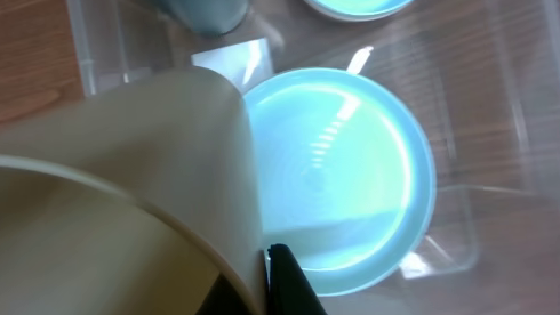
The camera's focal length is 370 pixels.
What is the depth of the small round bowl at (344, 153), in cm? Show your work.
Actual size ~ 18.3 cm
Edge pixels: (331, 70), (360, 289)
Size in the image = sqrt((360 - 331)**2 + (289 - 70)**2) = 221 px
Depth = focal length * actual size / size in the image = 370 * 18.3 / 221 = 30.6 cm
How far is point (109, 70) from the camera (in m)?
0.267
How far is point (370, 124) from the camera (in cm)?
32.1
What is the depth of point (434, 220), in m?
0.335
